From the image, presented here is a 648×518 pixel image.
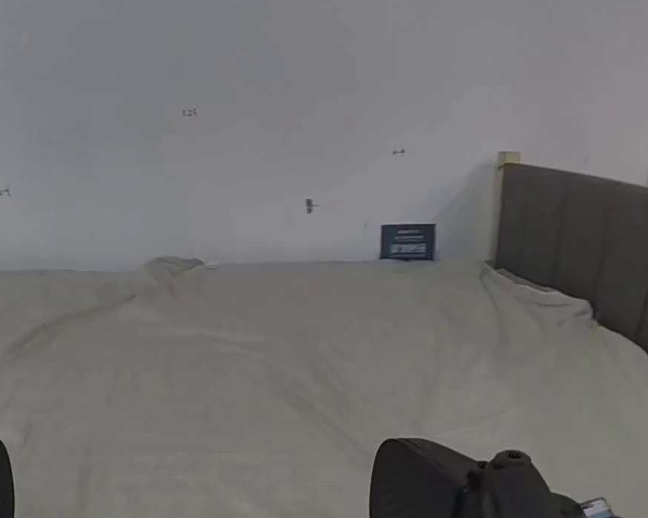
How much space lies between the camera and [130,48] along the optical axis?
103.7 centimetres

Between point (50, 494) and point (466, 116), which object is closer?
point (50, 494)

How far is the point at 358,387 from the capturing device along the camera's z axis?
2.067 feet

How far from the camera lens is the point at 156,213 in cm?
117.4

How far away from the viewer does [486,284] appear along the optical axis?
40.70 inches

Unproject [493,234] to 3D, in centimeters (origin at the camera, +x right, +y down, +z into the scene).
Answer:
(55.2, -7.3, 133.4)

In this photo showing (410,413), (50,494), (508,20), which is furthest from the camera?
(508,20)

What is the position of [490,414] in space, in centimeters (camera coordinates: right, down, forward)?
(24.6, 21.3, 56.3)

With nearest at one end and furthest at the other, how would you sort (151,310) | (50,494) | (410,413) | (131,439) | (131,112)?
(50,494) → (131,439) → (410,413) → (151,310) → (131,112)

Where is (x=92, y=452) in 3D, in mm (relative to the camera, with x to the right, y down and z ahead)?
(-267, 246, 431)

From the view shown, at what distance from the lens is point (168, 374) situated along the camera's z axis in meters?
0.624

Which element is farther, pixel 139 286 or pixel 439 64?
pixel 439 64

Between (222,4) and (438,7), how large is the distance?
652 millimetres

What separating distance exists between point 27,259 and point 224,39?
3.099ft

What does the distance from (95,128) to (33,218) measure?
363 mm

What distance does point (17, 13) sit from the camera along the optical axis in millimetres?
927

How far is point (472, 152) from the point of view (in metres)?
1.283

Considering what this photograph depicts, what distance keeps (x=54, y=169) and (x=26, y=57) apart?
1.257 feet

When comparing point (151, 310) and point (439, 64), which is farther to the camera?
point (439, 64)

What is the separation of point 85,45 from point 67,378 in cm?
98.9

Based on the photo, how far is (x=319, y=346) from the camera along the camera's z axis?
2.459 ft

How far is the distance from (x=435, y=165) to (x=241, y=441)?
102.7 centimetres

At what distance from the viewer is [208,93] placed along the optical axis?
111.4 centimetres
